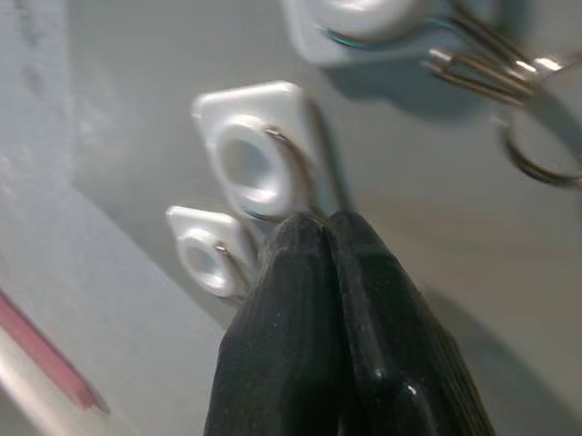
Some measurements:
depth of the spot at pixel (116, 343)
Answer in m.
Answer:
Roughly 0.340 m.
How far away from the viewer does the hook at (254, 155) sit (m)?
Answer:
Roughly 0.116 m.
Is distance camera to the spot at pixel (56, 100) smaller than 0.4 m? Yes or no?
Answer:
Yes.
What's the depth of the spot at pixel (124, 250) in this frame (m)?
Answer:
Roughly 0.229 m.
